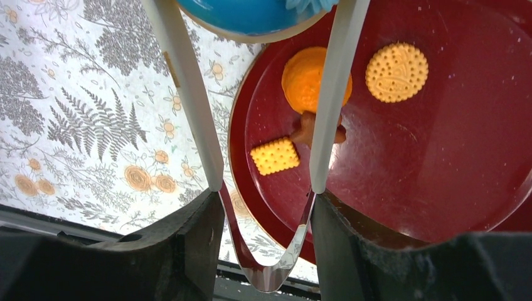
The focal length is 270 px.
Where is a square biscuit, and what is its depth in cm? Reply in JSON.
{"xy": [275, 156], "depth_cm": 28.4}
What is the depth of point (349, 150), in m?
0.273
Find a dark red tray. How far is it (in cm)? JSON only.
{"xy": [439, 175], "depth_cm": 26.4}
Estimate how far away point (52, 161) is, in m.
0.385
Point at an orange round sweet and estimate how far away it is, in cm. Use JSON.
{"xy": [304, 78], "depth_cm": 22.7}
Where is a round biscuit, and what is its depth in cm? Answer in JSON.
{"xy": [396, 72], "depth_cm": 22.3}
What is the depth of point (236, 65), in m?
0.265
